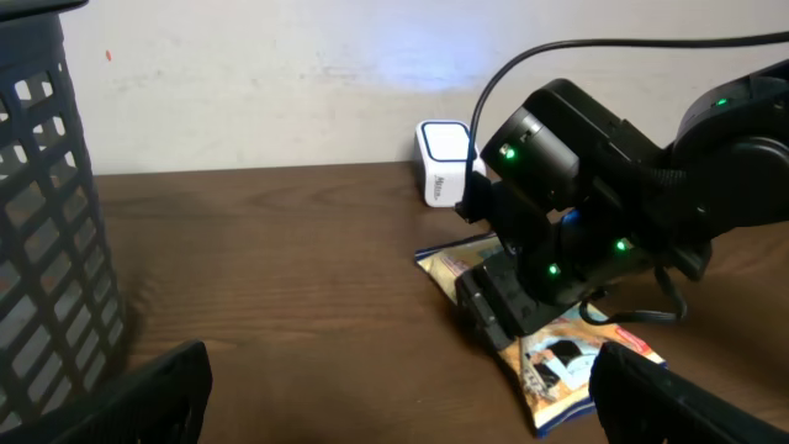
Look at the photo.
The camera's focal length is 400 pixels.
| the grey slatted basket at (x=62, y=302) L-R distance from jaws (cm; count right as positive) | -20.4 |
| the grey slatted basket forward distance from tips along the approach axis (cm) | 12.3 |
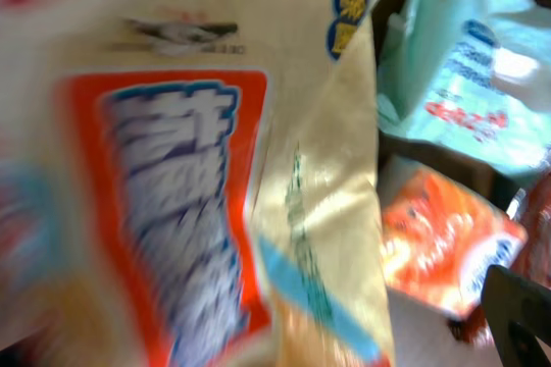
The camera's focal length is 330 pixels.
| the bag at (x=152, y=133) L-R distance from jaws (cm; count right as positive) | -3.0 |
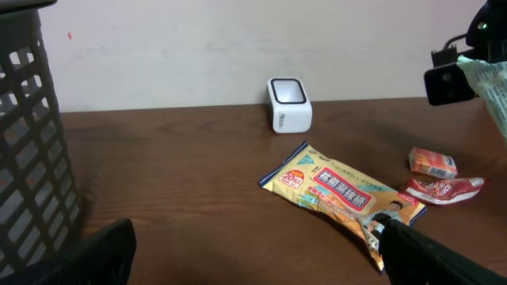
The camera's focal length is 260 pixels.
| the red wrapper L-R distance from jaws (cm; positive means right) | +30.6 |
